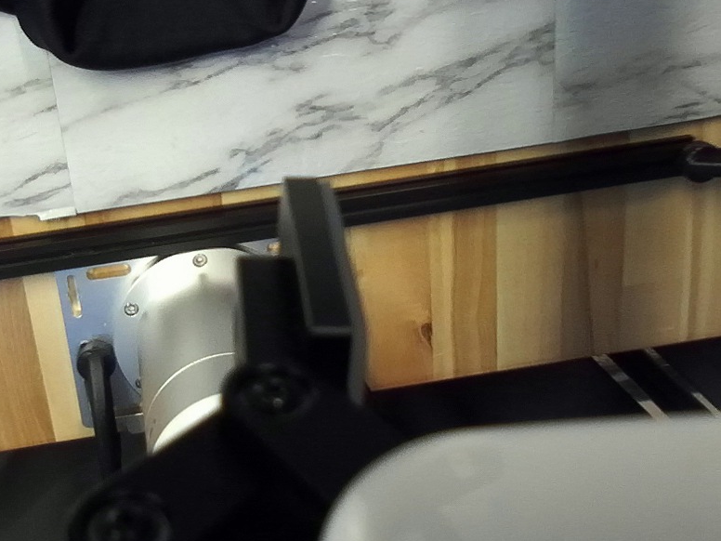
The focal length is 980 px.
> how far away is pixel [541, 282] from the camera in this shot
approx. 70.0 centimeters
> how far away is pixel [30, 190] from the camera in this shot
approx. 57.4 centimeters
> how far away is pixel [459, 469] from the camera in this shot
approx. 7.8 centimeters
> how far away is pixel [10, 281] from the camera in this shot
approx. 60.4 centimeters
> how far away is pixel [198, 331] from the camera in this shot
approx. 53.3 centimeters
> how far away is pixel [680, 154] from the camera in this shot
approx. 66.6 centimeters
